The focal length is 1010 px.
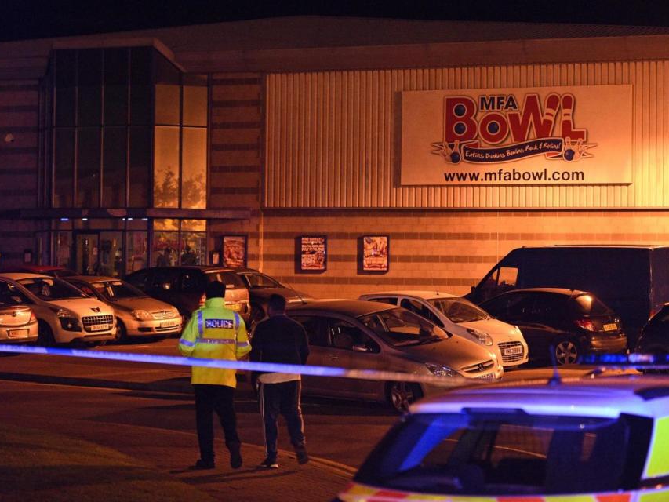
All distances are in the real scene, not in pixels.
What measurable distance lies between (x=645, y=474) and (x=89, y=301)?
61.6 feet

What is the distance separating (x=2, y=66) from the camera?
118 ft

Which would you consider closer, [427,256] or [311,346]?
[311,346]

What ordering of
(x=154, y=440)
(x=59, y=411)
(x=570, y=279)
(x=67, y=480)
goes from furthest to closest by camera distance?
(x=570, y=279) > (x=59, y=411) > (x=154, y=440) > (x=67, y=480)

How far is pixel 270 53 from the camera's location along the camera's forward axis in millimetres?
33941

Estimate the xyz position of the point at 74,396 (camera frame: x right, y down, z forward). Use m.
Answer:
(-3.86, 2.16, 14.93)

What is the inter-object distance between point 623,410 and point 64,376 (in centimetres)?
1420

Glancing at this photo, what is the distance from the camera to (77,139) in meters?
34.7

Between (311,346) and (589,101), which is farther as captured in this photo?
(589,101)

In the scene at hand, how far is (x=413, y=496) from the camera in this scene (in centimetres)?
406

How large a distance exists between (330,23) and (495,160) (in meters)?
11.2

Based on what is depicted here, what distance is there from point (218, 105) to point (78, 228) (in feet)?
21.2

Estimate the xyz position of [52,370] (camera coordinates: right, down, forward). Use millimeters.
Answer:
(-4947, 2102, 17696)

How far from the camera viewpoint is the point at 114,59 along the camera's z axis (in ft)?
113

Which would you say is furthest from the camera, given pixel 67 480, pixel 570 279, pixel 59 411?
pixel 570 279

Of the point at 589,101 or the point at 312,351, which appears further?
the point at 589,101

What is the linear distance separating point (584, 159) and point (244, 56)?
1174 cm

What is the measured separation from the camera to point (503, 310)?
64.1 ft

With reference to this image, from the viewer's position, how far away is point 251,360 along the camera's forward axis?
32.1 ft

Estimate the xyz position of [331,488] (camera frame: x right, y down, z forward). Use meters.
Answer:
(-0.03, 2.07, 8.81)

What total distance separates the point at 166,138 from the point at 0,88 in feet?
23.2

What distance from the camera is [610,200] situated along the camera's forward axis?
3158cm

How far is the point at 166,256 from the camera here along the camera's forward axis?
1366 inches
